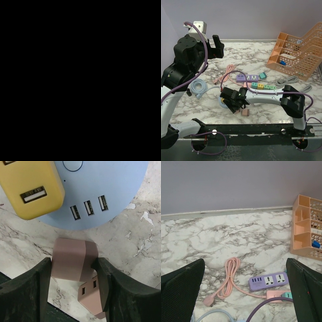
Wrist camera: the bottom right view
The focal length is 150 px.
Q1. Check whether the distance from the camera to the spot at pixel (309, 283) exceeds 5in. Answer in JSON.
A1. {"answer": false}

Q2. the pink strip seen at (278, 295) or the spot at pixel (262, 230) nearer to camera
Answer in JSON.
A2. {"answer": "pink strip seen at (278, 295)"}

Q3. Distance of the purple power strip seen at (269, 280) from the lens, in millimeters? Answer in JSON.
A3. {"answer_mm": 568}

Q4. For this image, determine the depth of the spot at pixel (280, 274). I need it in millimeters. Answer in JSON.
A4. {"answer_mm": 585}

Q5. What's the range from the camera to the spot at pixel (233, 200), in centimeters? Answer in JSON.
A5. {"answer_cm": 73.6}

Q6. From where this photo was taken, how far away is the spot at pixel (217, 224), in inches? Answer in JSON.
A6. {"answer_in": 28.4}

